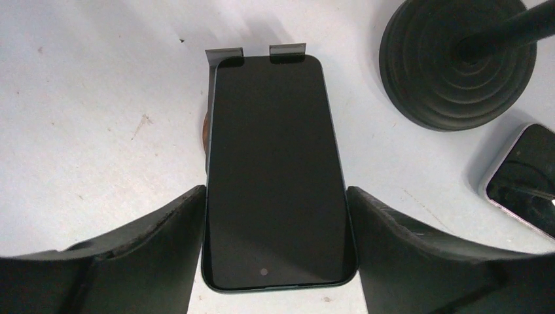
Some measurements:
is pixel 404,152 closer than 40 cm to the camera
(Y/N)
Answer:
Y
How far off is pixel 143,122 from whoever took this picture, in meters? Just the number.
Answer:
0.216
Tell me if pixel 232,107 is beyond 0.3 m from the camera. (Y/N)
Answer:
N
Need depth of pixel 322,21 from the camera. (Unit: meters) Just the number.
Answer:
0.212
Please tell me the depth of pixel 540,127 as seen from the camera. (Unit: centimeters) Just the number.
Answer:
21.4
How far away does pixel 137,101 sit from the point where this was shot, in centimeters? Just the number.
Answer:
21.5
